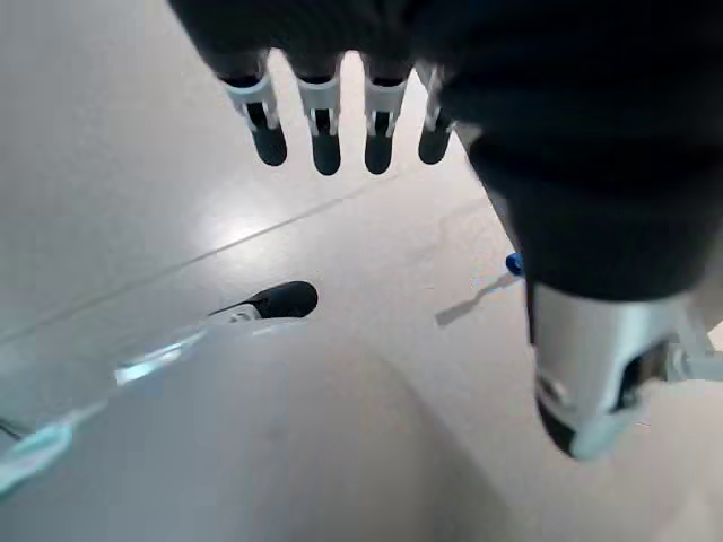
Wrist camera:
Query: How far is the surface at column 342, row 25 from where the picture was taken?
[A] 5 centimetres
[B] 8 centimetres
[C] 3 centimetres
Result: B
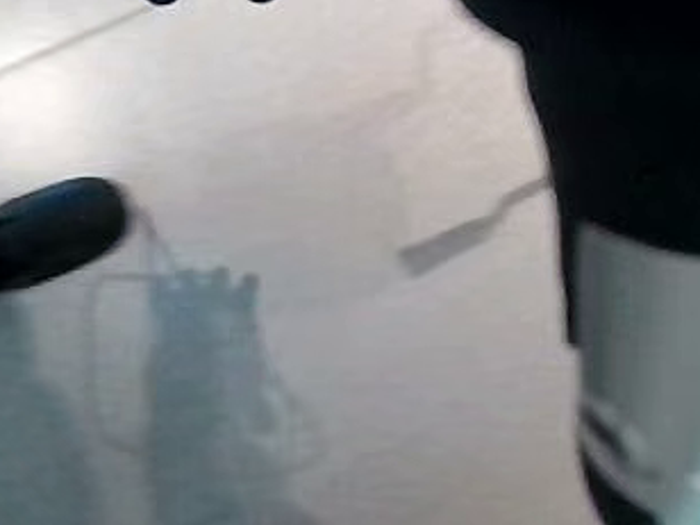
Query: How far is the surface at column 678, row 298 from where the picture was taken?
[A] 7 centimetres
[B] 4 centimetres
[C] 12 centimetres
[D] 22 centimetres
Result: C
